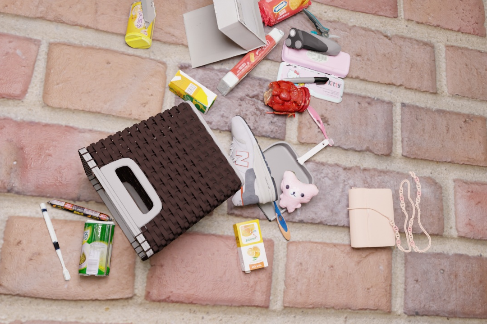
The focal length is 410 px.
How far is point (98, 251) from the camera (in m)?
0.899
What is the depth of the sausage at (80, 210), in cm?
96.3
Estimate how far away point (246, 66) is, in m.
1.092
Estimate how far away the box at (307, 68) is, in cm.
117.3
